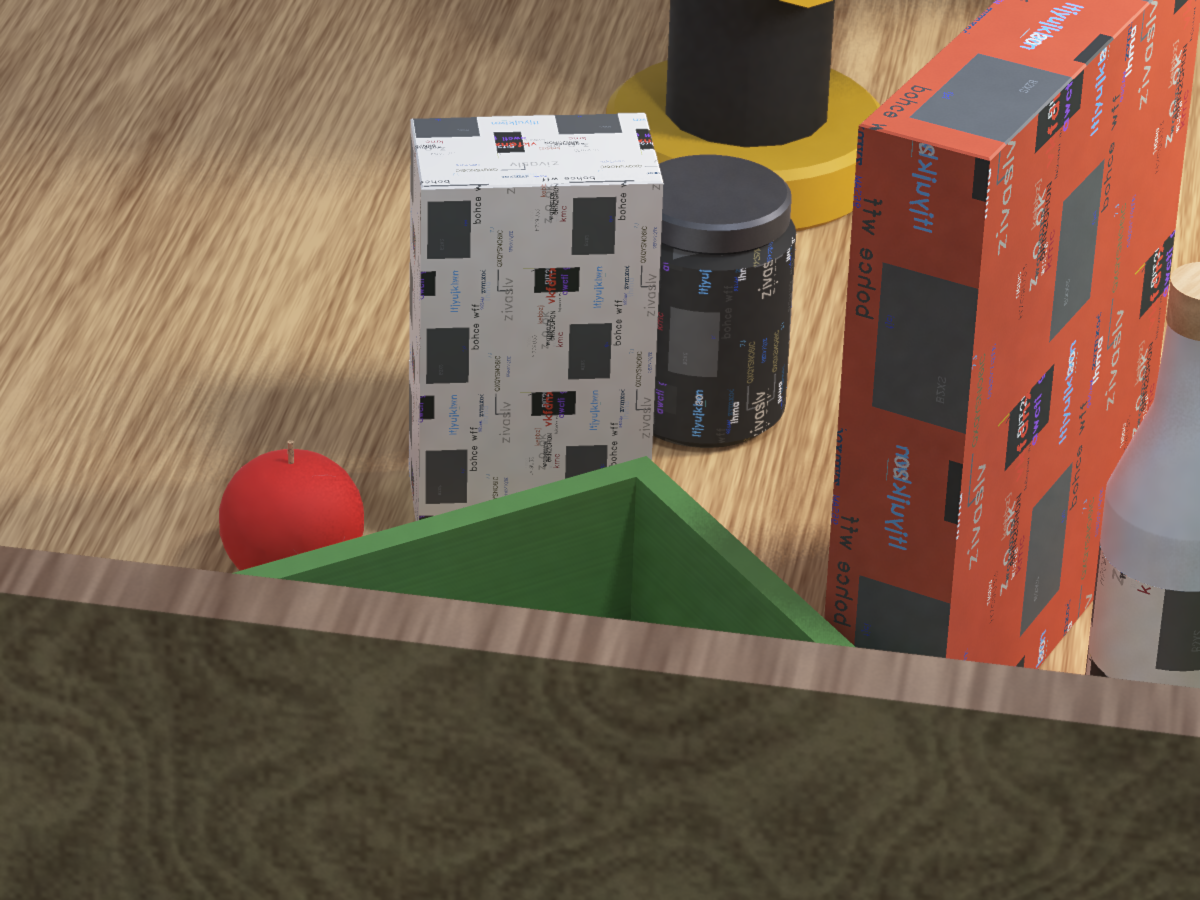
1. How far is the jar located at 722,301 from point 827,495? I need it in meters. Digits only.
0.10
2. Find the depth of point 1142,148. I need it in meters. Digits only.
1.62
3. By how much does the camera's distance to point 236,94 exceed its distance to the jar located at 722,301? I need it in meters. Digits only.
0.33
